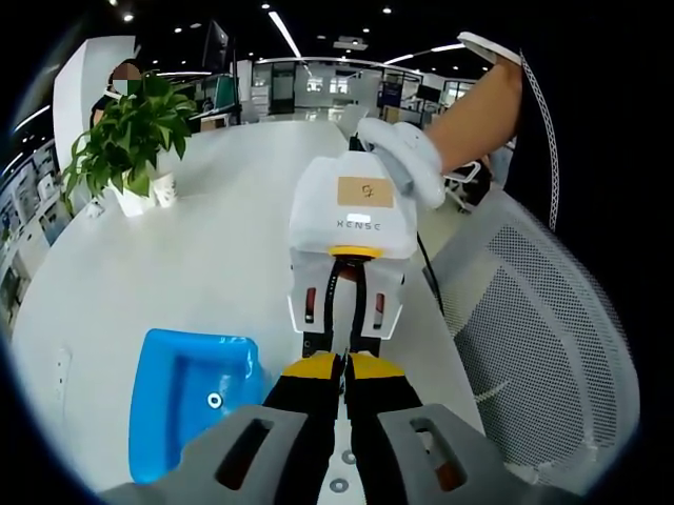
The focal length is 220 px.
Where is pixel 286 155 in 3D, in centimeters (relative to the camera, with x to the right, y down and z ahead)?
(-18.3, -33.3, 68.4)

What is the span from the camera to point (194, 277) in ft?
0.88

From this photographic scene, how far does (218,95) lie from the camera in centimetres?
102.3

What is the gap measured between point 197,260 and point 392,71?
6.45 meters

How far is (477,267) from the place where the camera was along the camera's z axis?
0.845 ft

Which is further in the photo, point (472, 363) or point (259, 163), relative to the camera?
point (259, 163)

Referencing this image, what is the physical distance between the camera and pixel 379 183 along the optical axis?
0.329ft

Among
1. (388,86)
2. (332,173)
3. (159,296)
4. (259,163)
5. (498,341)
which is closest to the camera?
(332,173)

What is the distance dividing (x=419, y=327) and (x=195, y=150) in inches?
43.11

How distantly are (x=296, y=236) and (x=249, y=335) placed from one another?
16.6cm

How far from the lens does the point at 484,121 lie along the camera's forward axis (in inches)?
6.41

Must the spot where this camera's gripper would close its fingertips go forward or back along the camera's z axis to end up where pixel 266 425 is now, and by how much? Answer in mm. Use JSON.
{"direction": "back", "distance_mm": 67}

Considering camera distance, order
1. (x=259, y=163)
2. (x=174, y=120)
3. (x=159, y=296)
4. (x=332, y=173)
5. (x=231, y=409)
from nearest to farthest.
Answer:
(x=332, y=173) → (x=231, y=409) → (x=159, y=296) → (x=174, y=120) → (x=259, y=163)

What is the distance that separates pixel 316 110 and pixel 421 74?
307.4 cm

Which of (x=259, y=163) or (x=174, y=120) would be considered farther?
(x=259, y=163)

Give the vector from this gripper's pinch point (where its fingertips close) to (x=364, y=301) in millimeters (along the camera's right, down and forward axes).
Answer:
(14, -24, 44)

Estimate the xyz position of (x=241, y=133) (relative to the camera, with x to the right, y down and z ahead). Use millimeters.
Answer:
(-562, -682, 1033)

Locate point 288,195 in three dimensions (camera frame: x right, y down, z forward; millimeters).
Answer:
(-115, -126, 458)

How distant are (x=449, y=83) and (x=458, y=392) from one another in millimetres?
6664

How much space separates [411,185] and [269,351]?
0.20m

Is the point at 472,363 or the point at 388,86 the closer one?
the point at 472,363

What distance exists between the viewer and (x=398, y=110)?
4056mm

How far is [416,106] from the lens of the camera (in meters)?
4.06

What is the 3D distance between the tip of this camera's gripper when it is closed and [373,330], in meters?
0.05

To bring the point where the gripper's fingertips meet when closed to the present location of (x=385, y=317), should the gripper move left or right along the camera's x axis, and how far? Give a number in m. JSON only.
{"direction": "right", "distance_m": 0.030}

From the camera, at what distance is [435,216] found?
188.7 centimetres

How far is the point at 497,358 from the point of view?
19.5 cm
